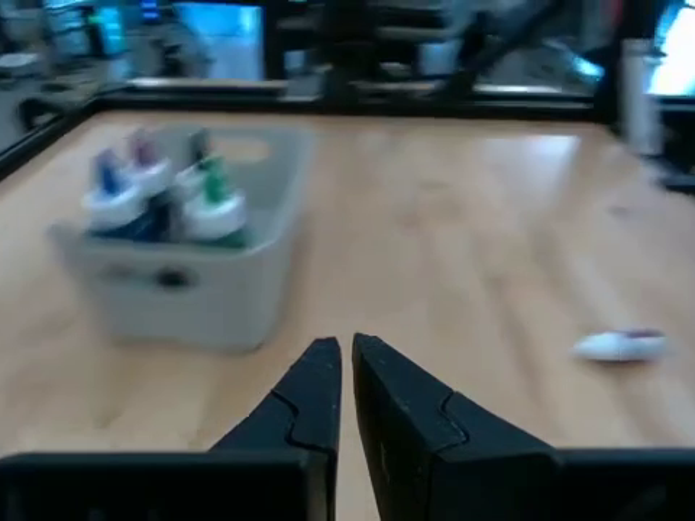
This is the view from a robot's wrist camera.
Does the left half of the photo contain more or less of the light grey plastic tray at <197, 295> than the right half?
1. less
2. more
2
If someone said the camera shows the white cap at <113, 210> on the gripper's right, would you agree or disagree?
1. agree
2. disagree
2
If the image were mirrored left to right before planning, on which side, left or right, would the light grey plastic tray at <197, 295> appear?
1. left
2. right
2
